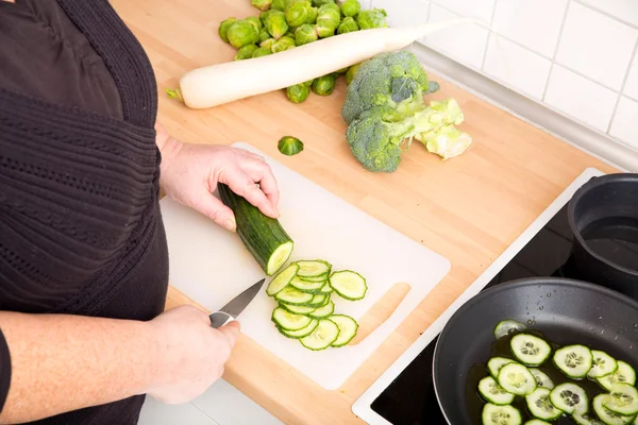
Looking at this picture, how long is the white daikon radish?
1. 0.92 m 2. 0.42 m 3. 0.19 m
2
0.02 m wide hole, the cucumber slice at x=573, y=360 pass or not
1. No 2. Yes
1
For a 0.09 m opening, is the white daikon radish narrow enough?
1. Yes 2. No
1
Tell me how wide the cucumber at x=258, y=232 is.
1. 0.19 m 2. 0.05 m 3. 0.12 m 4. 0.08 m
2
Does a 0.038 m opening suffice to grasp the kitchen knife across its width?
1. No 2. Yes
2
